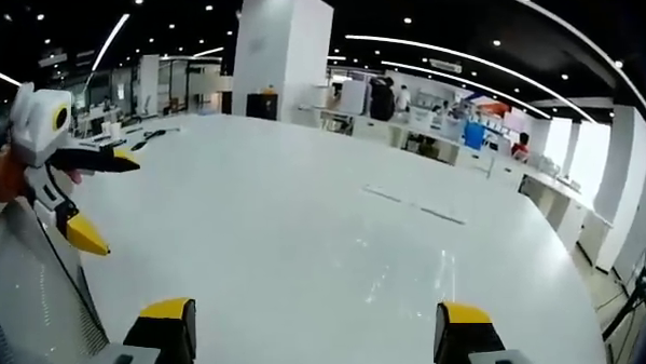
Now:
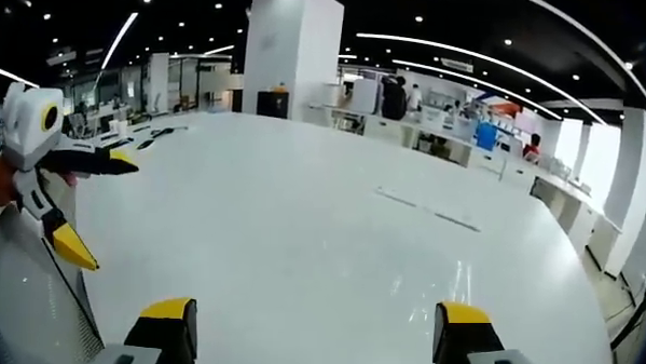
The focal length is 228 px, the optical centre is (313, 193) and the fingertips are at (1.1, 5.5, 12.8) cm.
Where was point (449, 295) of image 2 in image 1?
[434, 287]
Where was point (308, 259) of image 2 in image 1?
[302, 255]
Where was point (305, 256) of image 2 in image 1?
[298, 252]
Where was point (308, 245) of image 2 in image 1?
[301, 241]
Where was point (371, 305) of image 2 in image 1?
[363, 298]
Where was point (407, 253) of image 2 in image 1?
[395, 247]
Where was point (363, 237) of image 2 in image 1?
[354, 232]
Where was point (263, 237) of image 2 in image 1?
[257, 232]
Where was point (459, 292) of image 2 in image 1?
[444, 283]
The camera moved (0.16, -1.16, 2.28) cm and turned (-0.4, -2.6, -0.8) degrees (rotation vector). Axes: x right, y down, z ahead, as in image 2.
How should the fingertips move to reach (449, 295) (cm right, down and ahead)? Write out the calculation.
Same point in image 1: (434, 287)
Lens distortion: too large to triangulate
Depth by eye ≈ 25.9 cm
Right of the camera ≈ 19.3 cm
Down from the camera ≈ 14.4 cm
Offset = (right, down, depth) - fingertips = (19.3, 14.4, 25.9) - (1.1, 5.5, 12.8) = (18.2, 8.9, 13.1) cm
Would the fingertips close on that exact spot? no
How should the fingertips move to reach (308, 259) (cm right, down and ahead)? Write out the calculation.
Same point in image 1: (302, 255)
Lens distortion: too large to triangulate
Depth by eye ≈ 31.5 cm
Right of the camera ≈ -0.7 cm
Down from the camera ≈ 9.4 cm
Offset = (right, down, depth) - fingertips = (-0.7, 9.4, 31.5) - (1.1, 5.5, 12.8) = (-1.8, 3.9, 18.7) cm
Would the fingertips close on that exact spot? no
